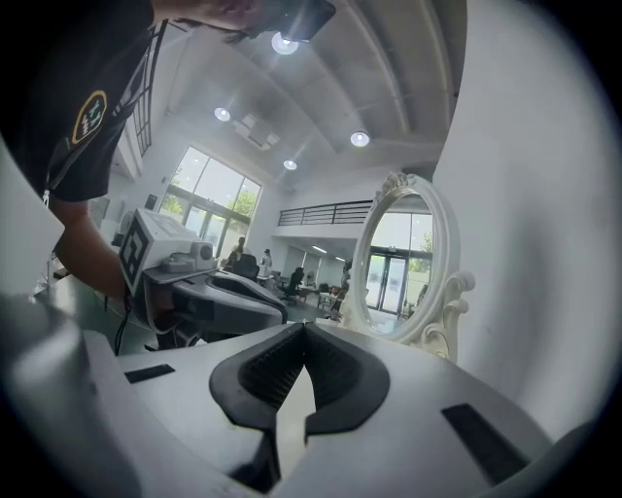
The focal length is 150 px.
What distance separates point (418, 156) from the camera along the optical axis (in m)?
3.190

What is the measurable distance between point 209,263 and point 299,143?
16.750ft

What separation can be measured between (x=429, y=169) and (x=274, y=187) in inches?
217.51

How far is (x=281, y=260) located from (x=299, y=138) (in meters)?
4.583

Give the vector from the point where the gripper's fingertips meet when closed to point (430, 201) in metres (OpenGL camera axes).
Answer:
(0.367, 0.195, -0.250)

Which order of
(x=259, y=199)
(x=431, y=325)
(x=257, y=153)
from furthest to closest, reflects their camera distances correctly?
(x=259, y=199) > (x=257, y=153) > (x=431, y=325)

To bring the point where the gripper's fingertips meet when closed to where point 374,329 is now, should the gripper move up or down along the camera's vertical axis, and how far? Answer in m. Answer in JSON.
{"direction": "down", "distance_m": 0.251}

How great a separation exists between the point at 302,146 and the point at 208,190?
3461 millimetres

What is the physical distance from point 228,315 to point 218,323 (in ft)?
0.042

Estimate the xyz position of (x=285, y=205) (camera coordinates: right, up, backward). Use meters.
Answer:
(-1.042, 1.854, -6.092)

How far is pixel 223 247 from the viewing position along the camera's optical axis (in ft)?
15.780

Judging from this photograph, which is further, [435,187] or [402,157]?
[402,157]

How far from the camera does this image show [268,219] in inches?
225.35

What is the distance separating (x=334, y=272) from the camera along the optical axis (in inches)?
219.13

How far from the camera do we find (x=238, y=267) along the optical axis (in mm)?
2317

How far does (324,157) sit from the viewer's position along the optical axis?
4399 millimetres

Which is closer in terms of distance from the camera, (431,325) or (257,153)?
(431,325)

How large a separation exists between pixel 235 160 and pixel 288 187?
7.734 feet

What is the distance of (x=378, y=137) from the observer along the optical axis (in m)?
3.361

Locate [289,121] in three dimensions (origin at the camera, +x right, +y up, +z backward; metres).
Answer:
(-0.579, 3.619, -3.365)

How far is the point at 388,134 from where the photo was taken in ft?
10.500

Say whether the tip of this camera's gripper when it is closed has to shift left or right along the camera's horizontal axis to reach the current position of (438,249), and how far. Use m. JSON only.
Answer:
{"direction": "right", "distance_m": 0.337}

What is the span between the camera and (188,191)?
379.2cm

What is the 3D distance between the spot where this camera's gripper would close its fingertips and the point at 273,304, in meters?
0.040

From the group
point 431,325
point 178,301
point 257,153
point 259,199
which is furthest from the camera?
point 259,199

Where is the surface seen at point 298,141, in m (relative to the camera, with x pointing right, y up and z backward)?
(-0.336, 3.352, -3.981)
